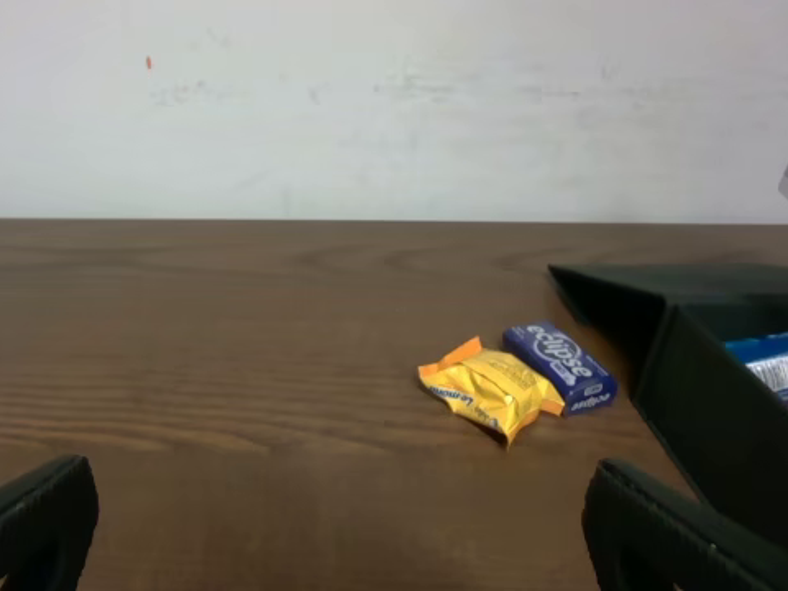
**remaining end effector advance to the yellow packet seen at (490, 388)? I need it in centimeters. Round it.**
~20 cm

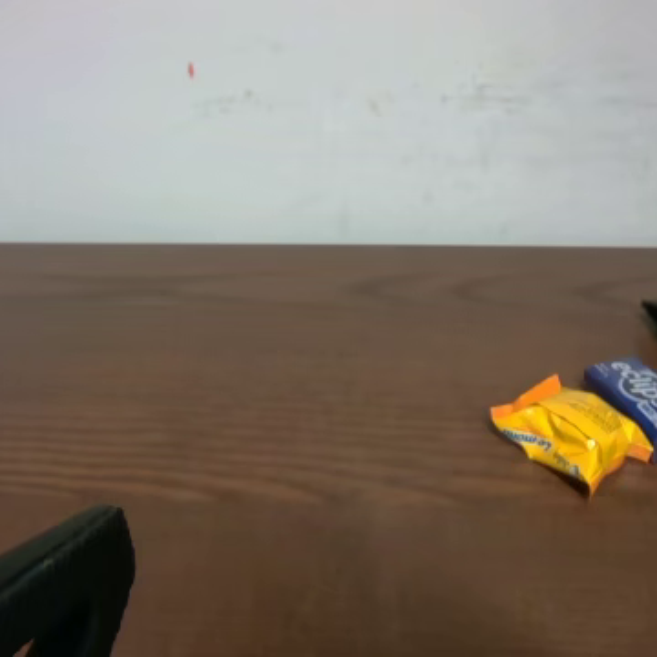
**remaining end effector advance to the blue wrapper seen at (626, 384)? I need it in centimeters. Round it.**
~24 cm

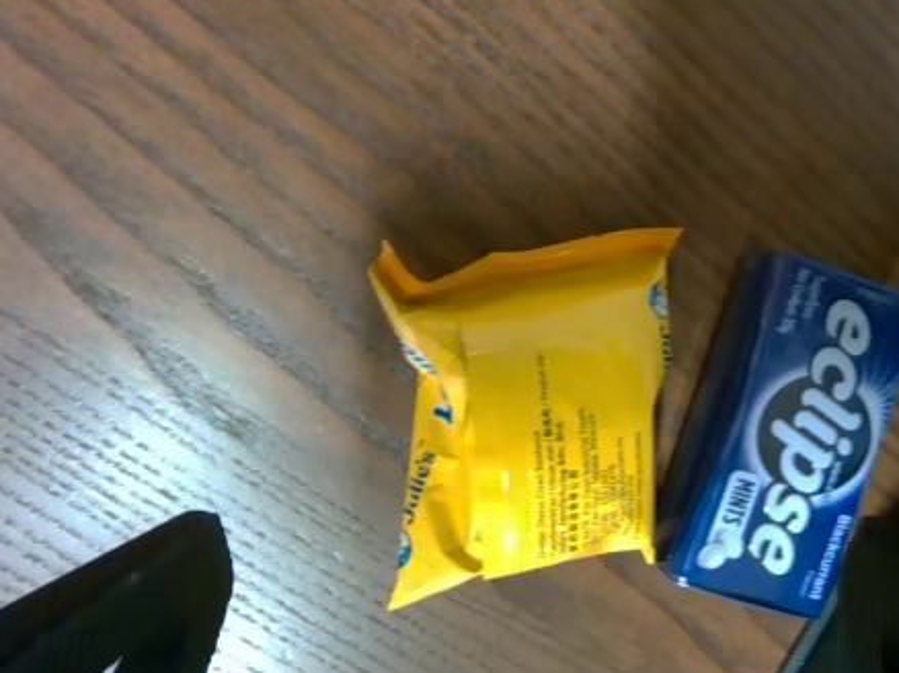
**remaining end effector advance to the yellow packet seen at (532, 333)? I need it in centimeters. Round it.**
~4 cm

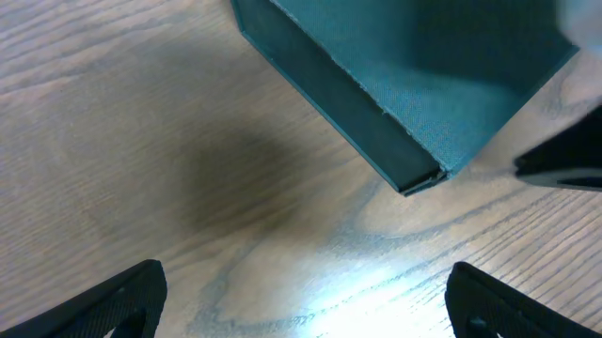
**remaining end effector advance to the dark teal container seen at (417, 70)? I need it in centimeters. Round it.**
~8 cm

